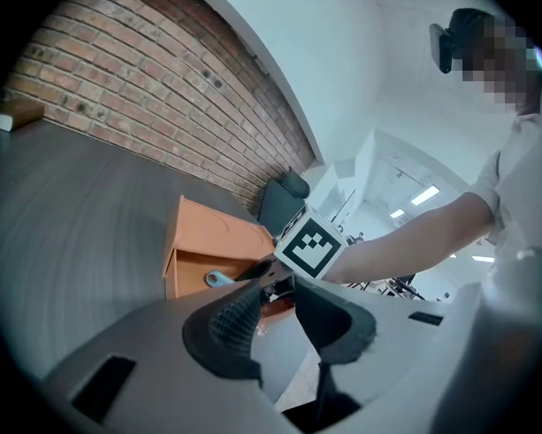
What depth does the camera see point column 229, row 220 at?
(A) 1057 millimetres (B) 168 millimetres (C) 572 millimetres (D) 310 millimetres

D

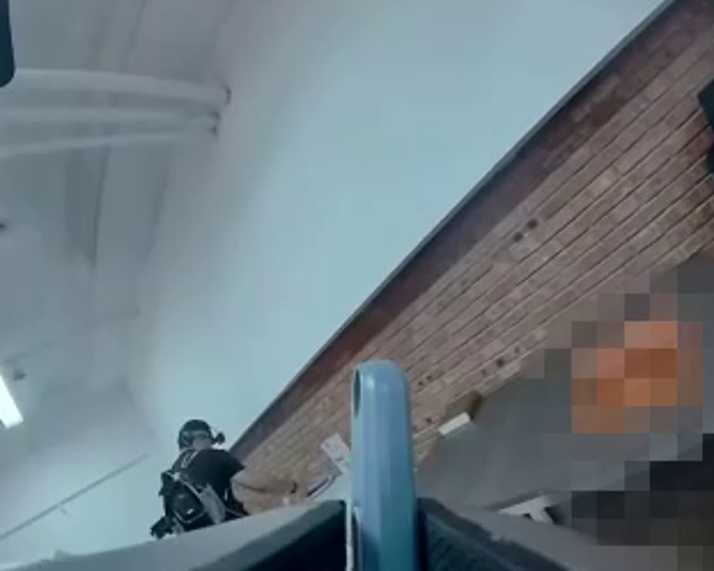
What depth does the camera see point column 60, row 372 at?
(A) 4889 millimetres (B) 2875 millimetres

B

